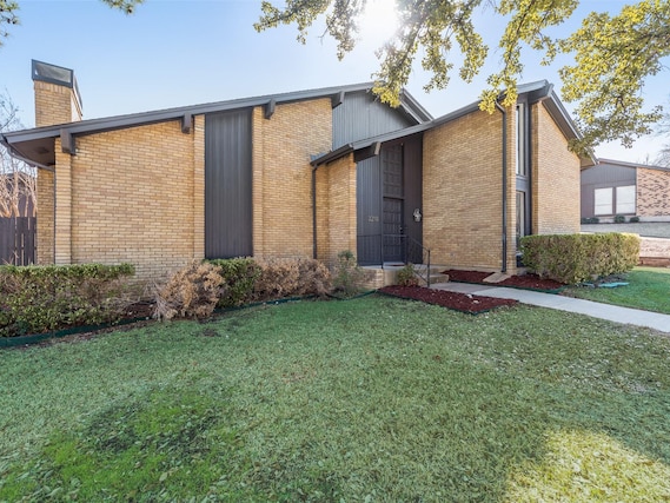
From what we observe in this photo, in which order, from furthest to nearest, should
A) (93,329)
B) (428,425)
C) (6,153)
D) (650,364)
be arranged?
(6,153) > (93,329) > (650,364) > (428,425)

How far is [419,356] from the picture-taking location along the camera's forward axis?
4.16 meters

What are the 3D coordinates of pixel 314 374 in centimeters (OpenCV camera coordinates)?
(-24, 145, 360)

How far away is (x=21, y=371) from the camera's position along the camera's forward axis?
12.1ft

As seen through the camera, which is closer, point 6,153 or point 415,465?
point 415,465

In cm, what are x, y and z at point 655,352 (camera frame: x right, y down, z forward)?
(441, 139, 430)

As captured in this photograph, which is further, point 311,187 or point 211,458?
point 311,187

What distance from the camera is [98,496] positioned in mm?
1901

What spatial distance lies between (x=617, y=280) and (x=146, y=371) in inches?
473

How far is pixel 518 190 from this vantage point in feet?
32.5

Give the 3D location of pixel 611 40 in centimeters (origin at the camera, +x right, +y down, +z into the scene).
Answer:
(581, -444, 654)

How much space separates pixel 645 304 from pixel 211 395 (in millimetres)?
8884

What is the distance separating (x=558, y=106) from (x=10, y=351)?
15.4 metres

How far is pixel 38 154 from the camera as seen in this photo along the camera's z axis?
6.96 metres

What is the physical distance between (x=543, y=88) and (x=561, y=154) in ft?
9.17

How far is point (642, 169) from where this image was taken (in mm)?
21674

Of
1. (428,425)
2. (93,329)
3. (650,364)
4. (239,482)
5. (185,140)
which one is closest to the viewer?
(239,482)

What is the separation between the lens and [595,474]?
2.12 m

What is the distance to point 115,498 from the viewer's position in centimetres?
188

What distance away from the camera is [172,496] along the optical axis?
1.91 m

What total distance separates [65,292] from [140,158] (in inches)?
142

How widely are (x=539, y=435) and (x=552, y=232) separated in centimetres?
1019

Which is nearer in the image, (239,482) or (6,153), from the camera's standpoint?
(239,482)
